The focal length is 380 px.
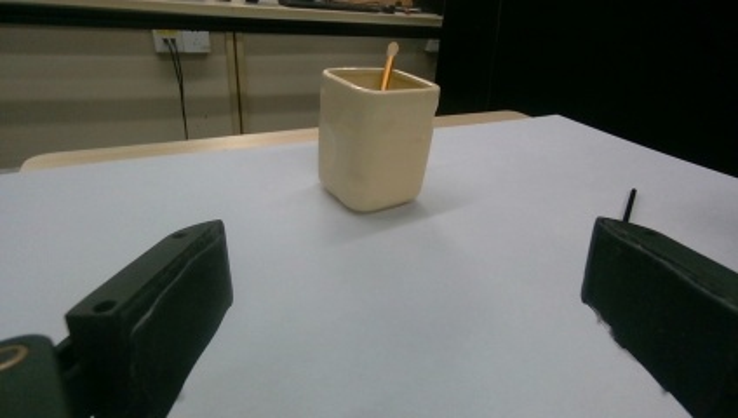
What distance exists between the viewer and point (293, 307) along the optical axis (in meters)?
0.235

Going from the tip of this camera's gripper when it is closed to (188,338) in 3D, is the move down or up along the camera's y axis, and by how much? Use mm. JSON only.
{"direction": "down", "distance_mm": 17}

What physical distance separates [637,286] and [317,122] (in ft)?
5.577

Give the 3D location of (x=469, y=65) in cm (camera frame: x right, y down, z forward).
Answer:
(38.4, -55.6, 145.7)

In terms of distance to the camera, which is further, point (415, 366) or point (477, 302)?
point (477, 302)

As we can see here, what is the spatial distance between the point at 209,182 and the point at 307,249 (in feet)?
0.464

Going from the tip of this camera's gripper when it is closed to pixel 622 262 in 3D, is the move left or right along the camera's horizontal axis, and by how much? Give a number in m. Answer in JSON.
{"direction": "right", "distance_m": 0.040}

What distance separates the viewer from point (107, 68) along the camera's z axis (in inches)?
45.80

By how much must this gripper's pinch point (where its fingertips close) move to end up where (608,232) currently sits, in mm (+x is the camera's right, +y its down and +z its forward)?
(40, -3, -35)

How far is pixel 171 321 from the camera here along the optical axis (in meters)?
0.064

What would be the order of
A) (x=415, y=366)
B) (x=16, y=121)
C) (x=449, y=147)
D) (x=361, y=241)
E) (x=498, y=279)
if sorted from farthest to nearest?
(x=16, y=121) → (x=449, y=147) → (x=361, y=241) → (x=498, y=279) → (x=415, y=366)

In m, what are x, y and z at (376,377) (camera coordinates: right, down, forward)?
(0.004, 0.089, 0.199)

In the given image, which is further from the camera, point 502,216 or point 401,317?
point 502,216

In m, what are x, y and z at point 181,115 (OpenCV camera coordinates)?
(-0.675, -0.335, 1.351)

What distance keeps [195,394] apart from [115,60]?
4.375ft

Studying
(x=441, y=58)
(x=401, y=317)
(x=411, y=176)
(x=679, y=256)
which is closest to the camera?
(x=679, y=256)

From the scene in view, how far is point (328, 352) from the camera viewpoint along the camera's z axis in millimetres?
209

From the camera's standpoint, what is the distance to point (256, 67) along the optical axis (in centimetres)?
143.9

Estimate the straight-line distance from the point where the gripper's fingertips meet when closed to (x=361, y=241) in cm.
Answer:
19.1

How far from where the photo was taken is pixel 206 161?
399 millimetres

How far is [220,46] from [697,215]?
1402 mm

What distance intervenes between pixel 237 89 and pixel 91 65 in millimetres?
450

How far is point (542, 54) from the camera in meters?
1.265

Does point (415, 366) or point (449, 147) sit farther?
point (449, 147)

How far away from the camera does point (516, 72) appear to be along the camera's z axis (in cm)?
138.4

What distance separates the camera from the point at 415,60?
182.9 centimetres

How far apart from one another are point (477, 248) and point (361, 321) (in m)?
0.129
